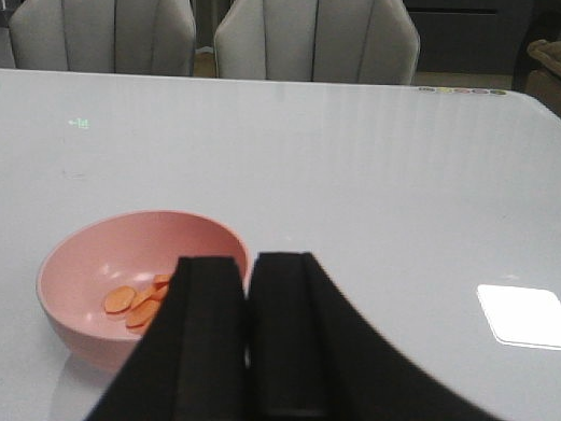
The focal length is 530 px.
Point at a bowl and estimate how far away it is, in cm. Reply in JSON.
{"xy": [123, 249], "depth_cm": 38.7}
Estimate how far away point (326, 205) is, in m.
0.519
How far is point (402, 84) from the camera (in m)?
1.120
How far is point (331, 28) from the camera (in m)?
1.216
